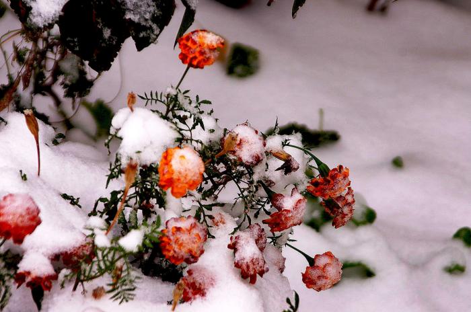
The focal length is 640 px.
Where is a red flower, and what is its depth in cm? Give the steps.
Position in the image: (249, 252)
Endpoints: (248, 227), (251, 283)
Size in the image = sqrt((251 - 248)^2 + (283 - 227)^2) = 56 px
Real size ≈ 4.9 cm
Distance from the camera = focal length * real size / size in the image = 640 * 4.9 / 56 = 56.0 cm
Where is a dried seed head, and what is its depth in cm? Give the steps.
Position in the image: (33, 132)
Endpoints: (29, 109), (38, 175)
Size in the image = sqrt((38 - 29)^2 + (175 - 109)^2) = 67 px
Real size ≈ 5.5 cm
Distance from the camera = focal length * real size / size in the image = 640 * 5.5 / 67 = 52.5 cm
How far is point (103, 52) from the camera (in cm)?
61.3
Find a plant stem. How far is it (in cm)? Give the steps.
Position in the image: (303, 253)
Endpoints: (286, 243), (313, 263)
Size in the image = sqrt((313 - 286)^2 + (263 - 243)^2) = 34 px
Real size ≈ 3.3 cm
Distance from the camera = focal length * real size / size in the image = 640 * 3.3 / 34 = 62.1 cm
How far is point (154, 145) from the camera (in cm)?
53.5
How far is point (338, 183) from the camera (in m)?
0.586
